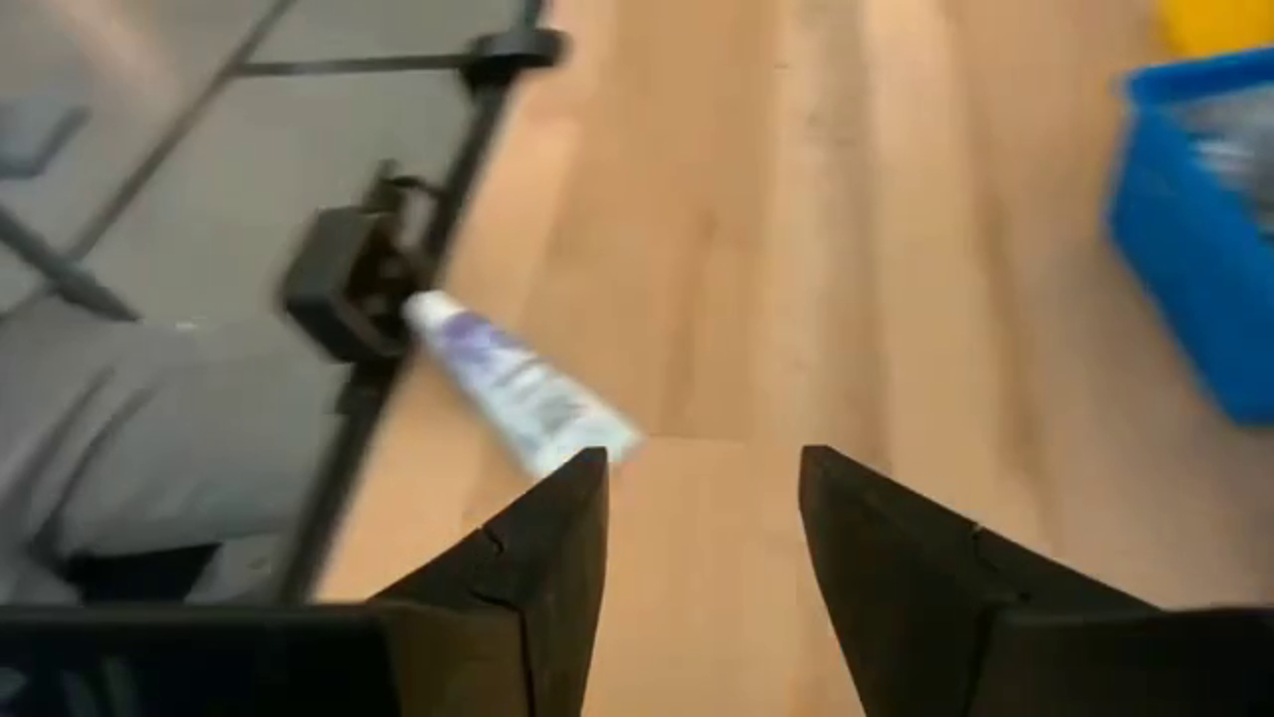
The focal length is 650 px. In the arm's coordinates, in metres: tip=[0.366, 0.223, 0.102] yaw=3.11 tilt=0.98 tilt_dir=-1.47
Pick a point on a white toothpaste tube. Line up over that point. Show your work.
White toothpaste tube: pixel (550, 417)
Going straight down, the gripper lands at: (740, 618)
Gap right in the picture ≈ -0.059 m
Gap up in the picture ≈ 0.066 m
Picture right, in the arm's axes = (cos(yaw), sin(yaw)) = (cos(3.11), sin(3.11)) = (-1.000, 0.032)
Picture up, in the arm's axes = (-sin(yaw), cos(yaw)) = (-0.032, -1.000)
Move = gap right · picture right + gap up · picture up = -0.059 · (-1.000, 0.032) + 0.066 · (-0.032, -1.000) = (0.057, -0.068) m
Target = tip + move = (0.366, 0.223) + (0.057, -0.068) = (0.423, 0.155) m
Distance to move = √(0.057² + (-0.068)²) = 0.089 m
Lined up before the move (within 0.02 m)? 0.089 ≥ 0.02, so no
